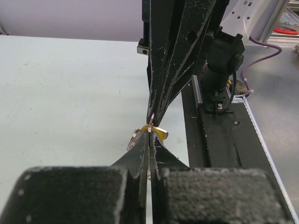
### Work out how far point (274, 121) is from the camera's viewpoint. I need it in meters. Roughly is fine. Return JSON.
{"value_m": 0.44}

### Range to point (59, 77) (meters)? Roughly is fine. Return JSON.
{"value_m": 0.51}

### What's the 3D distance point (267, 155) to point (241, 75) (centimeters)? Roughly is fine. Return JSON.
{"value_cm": 26}

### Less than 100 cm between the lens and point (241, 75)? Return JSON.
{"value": true}

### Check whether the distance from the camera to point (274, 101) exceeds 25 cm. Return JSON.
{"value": true}

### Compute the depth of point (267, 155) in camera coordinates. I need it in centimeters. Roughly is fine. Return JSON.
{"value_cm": 38}

